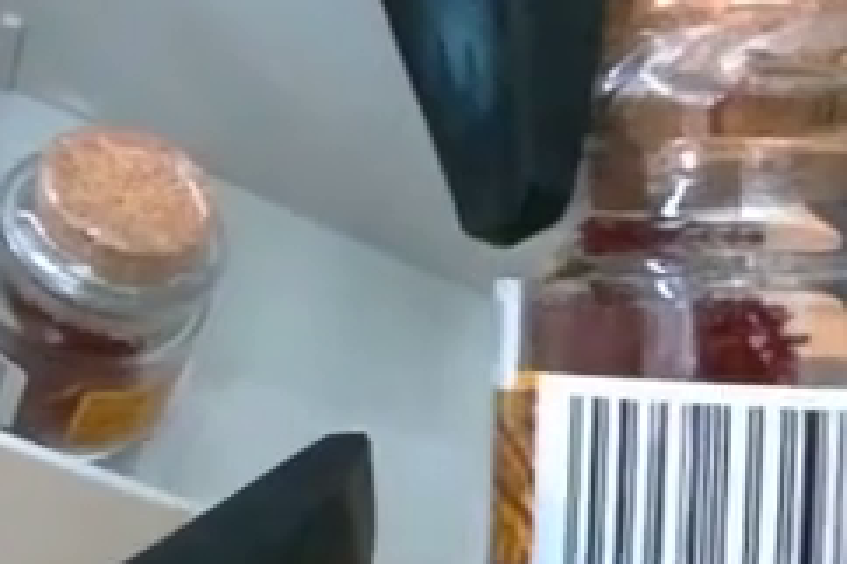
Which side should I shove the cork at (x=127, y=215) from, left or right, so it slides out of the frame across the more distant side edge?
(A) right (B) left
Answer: (B) left
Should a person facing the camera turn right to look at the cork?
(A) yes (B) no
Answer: (A) yes
